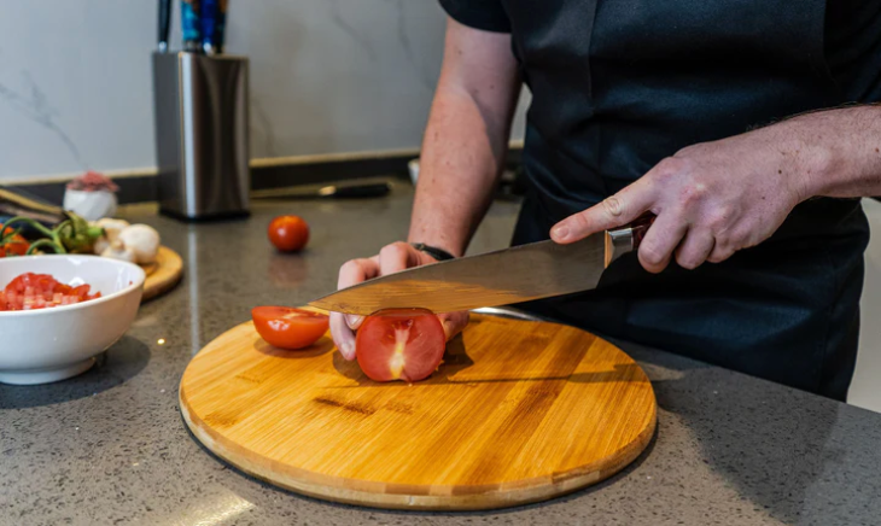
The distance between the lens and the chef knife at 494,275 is 86 cm.
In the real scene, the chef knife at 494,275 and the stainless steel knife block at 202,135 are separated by 62 cm, point to point.
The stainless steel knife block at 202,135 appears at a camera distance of 137 cm.
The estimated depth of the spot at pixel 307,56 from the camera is 165 cm.
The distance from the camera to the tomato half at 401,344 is 83 cm.
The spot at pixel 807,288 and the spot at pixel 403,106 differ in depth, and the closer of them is the spot at pixel 807,288.
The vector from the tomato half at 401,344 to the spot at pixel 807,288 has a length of 36 cm.
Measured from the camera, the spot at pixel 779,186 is 82 cm away.
